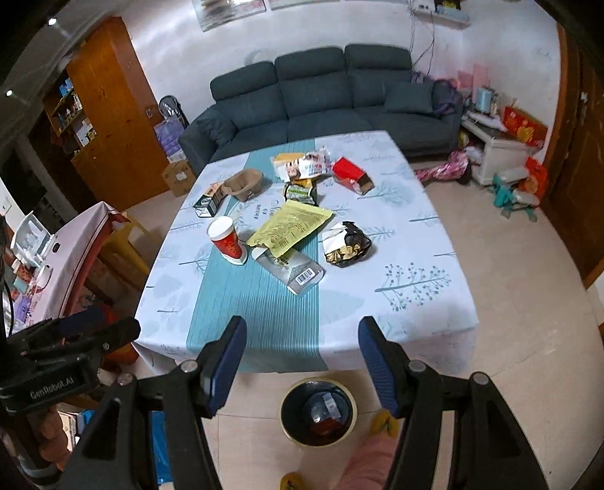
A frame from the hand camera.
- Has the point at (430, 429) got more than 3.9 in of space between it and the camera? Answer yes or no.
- no
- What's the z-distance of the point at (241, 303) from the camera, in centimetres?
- approx. 37 cm
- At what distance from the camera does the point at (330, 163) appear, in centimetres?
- approx. 54 cm
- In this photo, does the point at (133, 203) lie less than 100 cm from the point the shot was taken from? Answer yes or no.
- no
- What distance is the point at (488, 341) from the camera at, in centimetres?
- approx. 72 cm
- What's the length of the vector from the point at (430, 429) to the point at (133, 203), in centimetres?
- approx. 317 cm
